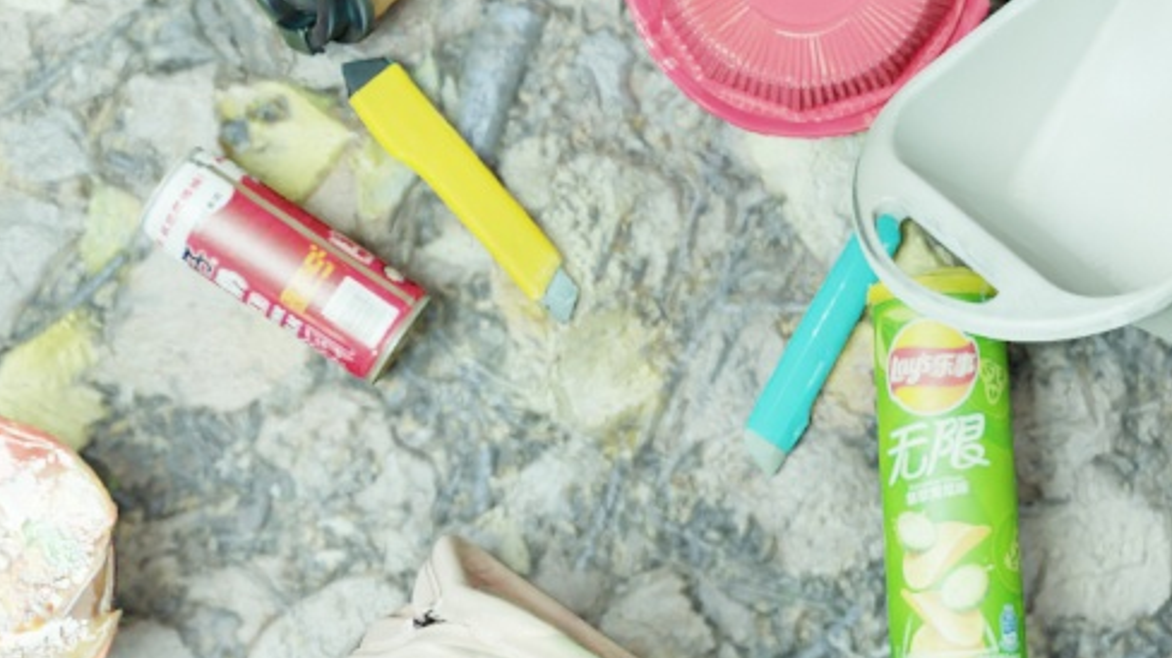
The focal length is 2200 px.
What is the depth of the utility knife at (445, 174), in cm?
109.9
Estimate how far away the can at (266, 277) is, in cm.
105.0
